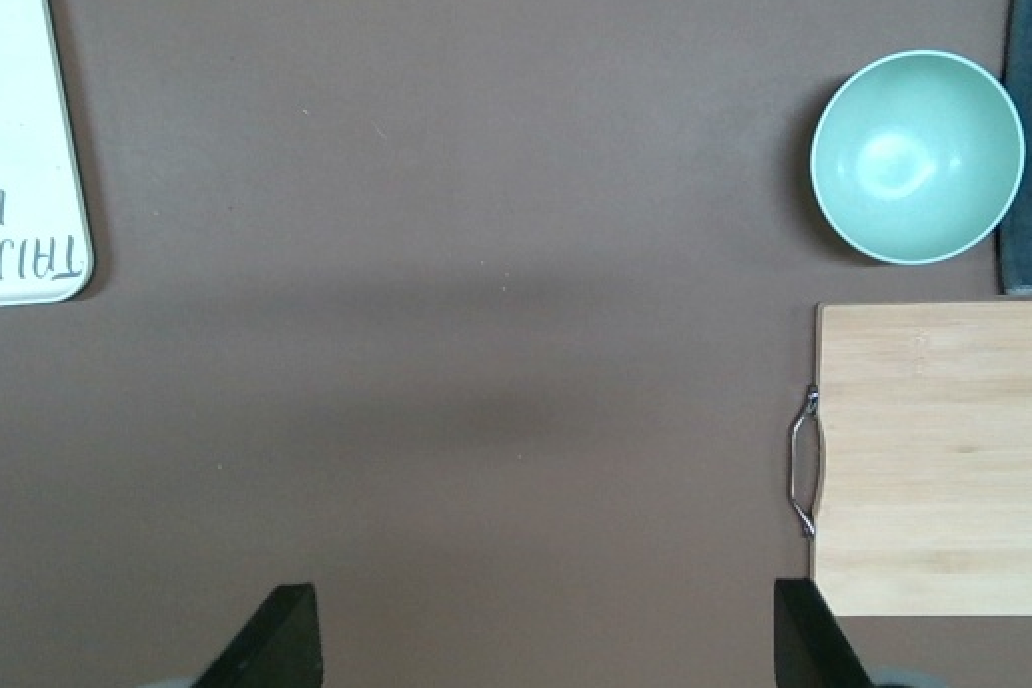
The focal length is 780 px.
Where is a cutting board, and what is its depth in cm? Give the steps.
Pixel: (987, 483)
Opposite edges: (1025, 300), (1025, 613)
Span in pixels = 613 - 300 = 313 px
Actual span: about 23.7 cm
Depth = focal length * actual span / span in pixels = 780 * 23.7 / 313 = 59.1 cm
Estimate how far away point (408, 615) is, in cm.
60.3
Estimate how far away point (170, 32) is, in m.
0.541
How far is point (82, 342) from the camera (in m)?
0.577
